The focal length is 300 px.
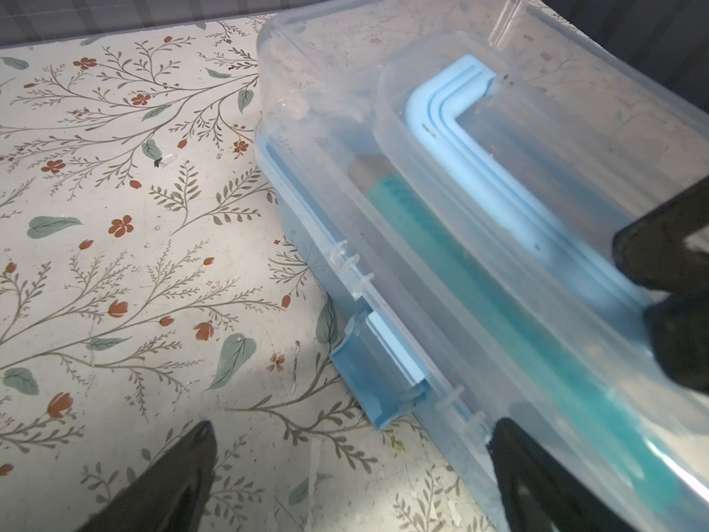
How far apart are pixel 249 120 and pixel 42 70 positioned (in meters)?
0.20

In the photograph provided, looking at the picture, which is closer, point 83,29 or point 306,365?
point 306,365

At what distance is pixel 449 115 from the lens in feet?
0.33

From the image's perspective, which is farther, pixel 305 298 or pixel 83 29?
pixel 83 29

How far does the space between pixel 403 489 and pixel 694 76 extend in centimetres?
58.9

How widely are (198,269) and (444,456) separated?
0.19 metres

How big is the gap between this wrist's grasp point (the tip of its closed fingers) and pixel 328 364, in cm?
9.3

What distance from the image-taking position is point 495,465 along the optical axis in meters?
0.09

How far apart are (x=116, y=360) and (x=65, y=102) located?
0.23 metres

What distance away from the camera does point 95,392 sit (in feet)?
0.55

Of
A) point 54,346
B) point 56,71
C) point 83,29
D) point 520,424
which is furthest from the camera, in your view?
point 83,29

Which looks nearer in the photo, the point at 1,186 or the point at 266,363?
the point at 266,363

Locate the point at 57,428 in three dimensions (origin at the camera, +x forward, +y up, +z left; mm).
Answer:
(157, -80, 157)

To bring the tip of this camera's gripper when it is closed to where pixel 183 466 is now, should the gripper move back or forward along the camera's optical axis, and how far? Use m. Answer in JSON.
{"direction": "back", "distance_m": 0.018}

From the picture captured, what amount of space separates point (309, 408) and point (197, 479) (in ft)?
0.31

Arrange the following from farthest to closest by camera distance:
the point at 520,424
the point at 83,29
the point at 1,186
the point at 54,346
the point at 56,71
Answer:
the point at 83,29, the point at 56,71, the point at 1,186, the point at 54,346, the point at 520,424

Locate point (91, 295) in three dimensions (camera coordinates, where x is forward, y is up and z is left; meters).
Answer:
(0.190, -0.017, 0.167)

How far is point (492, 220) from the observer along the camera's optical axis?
92 millimetres

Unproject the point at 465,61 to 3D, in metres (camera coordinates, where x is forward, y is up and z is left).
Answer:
(0.112, 0.071, -0.042)

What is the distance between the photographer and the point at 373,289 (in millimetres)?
117

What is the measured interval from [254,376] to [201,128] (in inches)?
8.24

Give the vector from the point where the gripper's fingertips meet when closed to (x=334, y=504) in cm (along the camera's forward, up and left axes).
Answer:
(6.0, -6.4, 1.0)

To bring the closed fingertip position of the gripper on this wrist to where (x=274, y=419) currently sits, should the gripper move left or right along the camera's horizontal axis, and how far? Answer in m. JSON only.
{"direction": "left", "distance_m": 0.045}

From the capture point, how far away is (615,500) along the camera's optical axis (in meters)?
0.09

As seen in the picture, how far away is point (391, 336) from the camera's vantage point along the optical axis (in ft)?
0.38

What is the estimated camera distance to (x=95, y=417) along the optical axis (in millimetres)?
161

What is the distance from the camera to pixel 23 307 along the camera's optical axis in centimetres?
18.2
